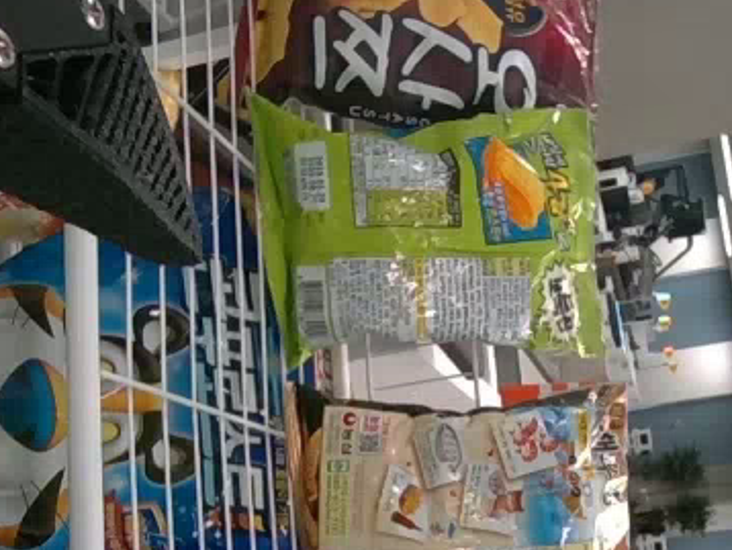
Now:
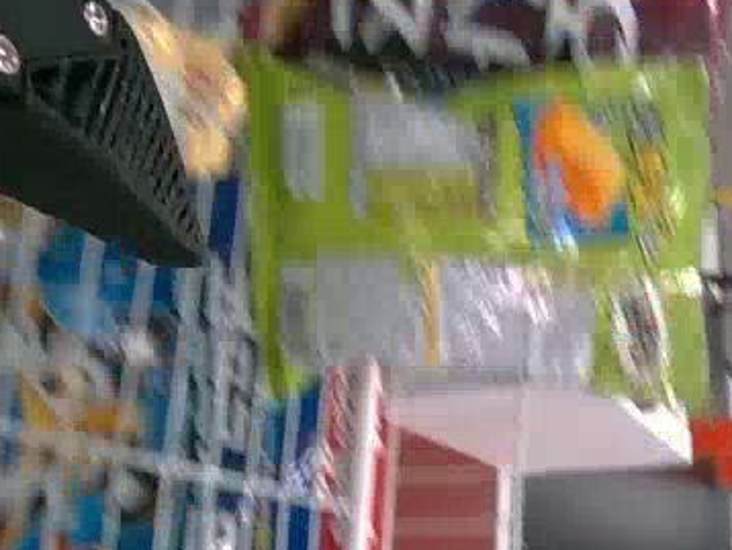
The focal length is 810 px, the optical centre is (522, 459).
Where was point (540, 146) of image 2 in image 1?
[488, 172]
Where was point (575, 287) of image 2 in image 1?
[518, 275]
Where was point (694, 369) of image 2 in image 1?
[595, 329]
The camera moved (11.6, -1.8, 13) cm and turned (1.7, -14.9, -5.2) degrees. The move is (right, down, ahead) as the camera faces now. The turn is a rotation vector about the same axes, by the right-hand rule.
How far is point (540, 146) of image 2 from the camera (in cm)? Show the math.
In image 1: (488, 172)
Lens distortion: small
Corrected for the turn = (488, 172) rotated by (-1.7, 14.9, 5.2) degrees = (726, 199)
Disparity in x = 726 - 540 = 186 px
Pixels from centre = 726 - 522 = 204 px
Depth = (focal length * move right - pixels from centre * move ahead) / disparity = (810 * 11.6 - 204 * 13) / 186 = (9396 - 2652) / 186 = 6744 / 186 = 36.3 cm
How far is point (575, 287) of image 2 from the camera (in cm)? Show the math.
In image 1: (518, 275)
Lens distortion: small
Corrected for the turn = (518, 275) rotated by (-1.7, 14.9, 5.2) degrees = (749, 304)
Disparity in x = 749 - 575 = 174 px
Pixels from centre = 749 - 522 = 227 px
Depth = (focal length * move right - pixels from centre * move ahead) / disparity = (810 * 11.6 - 227 * 13) / 174 = (9396 - 2951) / 174 = 6445 / 174 = 37.0 cm
